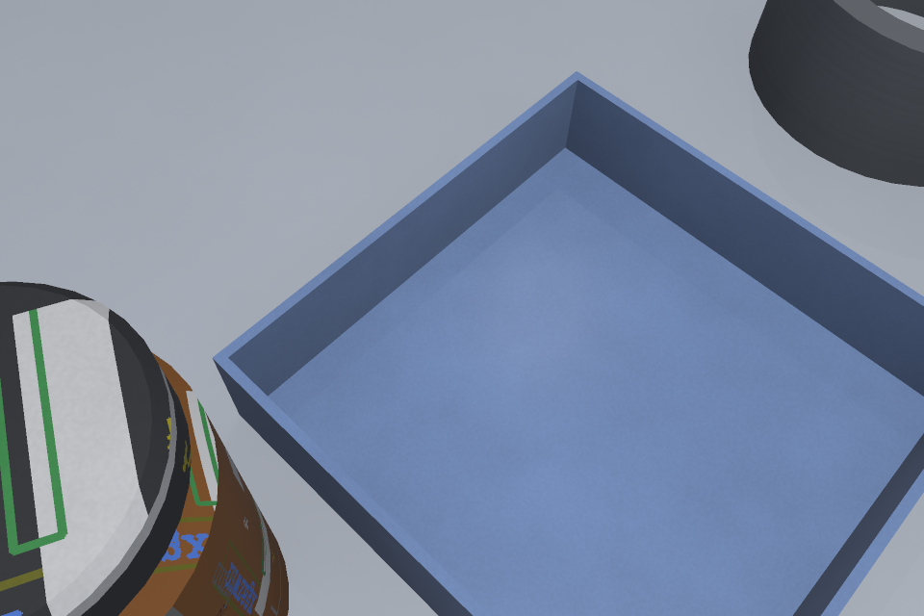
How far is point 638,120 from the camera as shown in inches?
9.34

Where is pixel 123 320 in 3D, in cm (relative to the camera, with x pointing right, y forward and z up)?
(-4.9, 12.5, -0.2)

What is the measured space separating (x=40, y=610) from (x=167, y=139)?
0.196m

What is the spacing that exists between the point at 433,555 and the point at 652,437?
0.206 ft

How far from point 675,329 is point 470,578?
0.289 ft

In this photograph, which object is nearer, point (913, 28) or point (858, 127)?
point (913, 28)

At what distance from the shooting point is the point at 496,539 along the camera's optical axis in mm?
204

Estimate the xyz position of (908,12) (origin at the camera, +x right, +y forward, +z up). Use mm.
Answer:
(161, 310, 107)

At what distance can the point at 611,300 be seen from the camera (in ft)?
0.786

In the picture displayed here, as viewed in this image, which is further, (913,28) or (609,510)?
(913,28)

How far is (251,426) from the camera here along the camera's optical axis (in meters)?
0.220

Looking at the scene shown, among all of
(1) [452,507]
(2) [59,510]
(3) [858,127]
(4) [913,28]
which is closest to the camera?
(2) [59,510]

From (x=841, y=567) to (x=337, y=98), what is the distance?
20.0cm

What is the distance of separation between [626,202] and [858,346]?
76mm

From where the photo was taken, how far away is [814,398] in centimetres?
22.5

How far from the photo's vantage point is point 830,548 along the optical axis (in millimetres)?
204

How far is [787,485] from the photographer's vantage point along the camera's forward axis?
0.212m

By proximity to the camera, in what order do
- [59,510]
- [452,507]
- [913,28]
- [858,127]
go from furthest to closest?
[858,127]
[913,28]
[452,507]
[59,510]

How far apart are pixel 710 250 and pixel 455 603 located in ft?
0.429

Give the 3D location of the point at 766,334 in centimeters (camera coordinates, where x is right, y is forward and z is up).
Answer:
(8.3, 23.5, -0.7)

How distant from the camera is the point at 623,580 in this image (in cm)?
19.9

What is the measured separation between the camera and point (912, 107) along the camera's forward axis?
0.243 meters
